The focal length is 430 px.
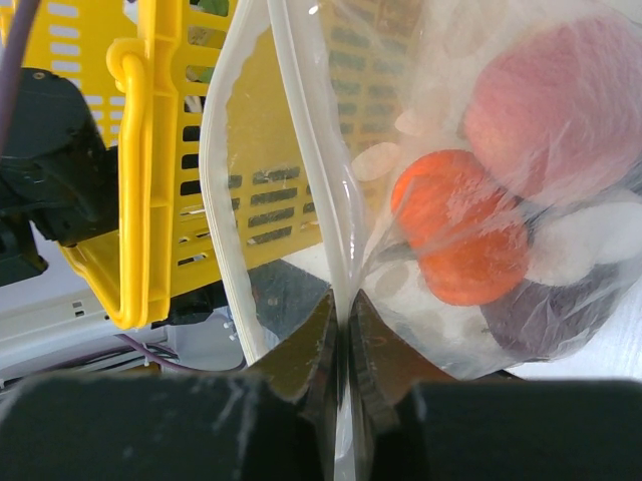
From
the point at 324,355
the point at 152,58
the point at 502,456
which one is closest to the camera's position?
the point at 502,456

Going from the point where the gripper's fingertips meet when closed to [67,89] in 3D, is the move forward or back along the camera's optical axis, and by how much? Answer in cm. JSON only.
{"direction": "forward", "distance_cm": 9.5}

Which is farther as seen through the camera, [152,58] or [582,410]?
[152,58]

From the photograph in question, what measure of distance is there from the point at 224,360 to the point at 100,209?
50.7cm

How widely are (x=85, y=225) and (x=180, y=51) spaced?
0.145 meters

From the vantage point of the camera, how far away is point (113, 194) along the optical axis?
0.279m

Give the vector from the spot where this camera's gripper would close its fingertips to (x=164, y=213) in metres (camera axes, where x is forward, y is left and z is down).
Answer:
(0.098, 0.094, -0.033)

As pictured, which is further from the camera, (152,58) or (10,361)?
(10,361)

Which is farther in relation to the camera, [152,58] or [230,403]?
[152,58]

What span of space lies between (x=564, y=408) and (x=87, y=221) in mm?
312

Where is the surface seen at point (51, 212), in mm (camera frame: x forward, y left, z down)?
(283, 171, -18)

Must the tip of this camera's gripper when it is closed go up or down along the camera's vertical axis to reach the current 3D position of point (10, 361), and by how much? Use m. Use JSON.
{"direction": "down", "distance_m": 0.105}

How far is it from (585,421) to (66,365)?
92.2cm

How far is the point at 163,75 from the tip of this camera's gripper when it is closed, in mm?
145

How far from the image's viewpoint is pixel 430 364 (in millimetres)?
81

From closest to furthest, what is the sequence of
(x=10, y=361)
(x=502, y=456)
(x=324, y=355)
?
(x=502, y=456) < (x=324, y=355) < (x=10, y=361)

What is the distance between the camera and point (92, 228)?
0.298 meters

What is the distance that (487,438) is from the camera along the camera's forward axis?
0.030 meters

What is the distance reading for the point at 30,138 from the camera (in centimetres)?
22.9

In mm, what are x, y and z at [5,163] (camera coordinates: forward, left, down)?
(229, 162, -39)

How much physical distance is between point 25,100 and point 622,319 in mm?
372

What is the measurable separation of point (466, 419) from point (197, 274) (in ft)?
0.886

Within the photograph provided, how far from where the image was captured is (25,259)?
0.914ft

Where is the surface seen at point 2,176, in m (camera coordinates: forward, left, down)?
(0.241, 0.171, -0.034)

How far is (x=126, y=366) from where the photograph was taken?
0.876m

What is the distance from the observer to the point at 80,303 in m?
0.513

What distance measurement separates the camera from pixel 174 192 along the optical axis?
9.65 inches
